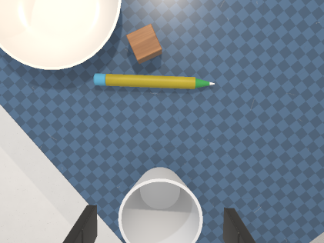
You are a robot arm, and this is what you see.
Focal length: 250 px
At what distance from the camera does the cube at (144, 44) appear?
Close to 27.2 cm.

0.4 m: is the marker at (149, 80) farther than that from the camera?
no

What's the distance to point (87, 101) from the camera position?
Close to 30.7 cm.

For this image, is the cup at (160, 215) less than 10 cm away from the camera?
no

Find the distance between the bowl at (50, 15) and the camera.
29.2 cm, roughly.

